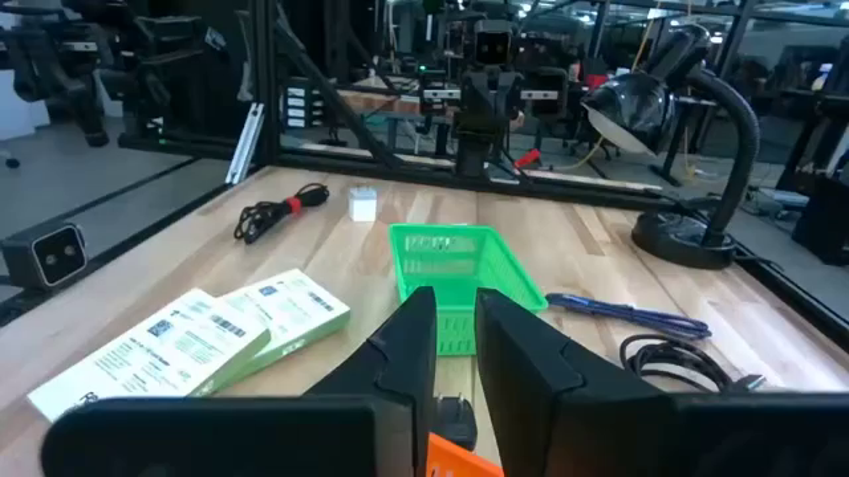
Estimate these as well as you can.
How far are the tips of the gripper jaws from the green bin at (455, 259)? (in meters) Answer: 0.35 metres
